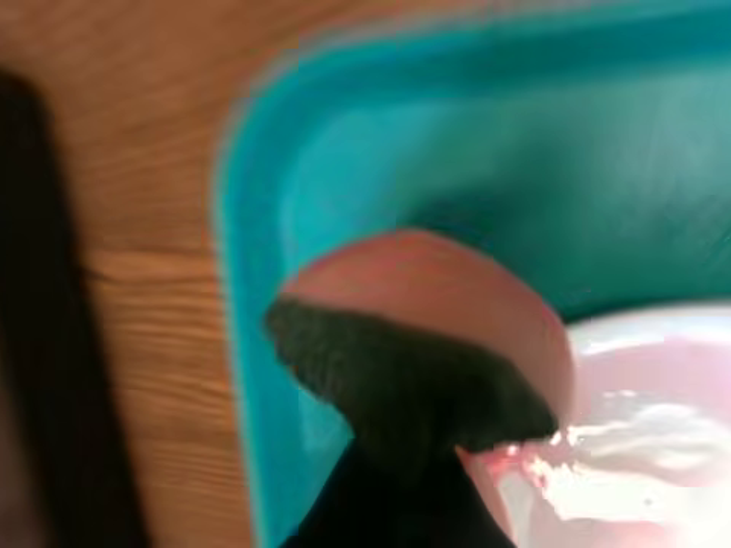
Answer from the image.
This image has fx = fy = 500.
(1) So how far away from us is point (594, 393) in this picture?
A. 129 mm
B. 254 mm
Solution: A. 129 mm
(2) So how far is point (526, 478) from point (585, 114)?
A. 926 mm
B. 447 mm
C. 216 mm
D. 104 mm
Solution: D. 104 mm
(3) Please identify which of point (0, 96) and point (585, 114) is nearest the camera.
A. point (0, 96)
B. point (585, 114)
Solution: B. point (585, 114)
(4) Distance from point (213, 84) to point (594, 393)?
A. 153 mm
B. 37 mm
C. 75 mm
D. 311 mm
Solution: A. 153 mm
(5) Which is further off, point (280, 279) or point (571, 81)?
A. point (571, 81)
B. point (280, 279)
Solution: B. point (280, 279)
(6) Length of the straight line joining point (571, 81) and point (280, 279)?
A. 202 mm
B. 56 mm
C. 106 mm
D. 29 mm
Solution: C. 106 mm
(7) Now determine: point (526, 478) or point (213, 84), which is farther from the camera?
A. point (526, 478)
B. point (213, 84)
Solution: B. point (213, 84)
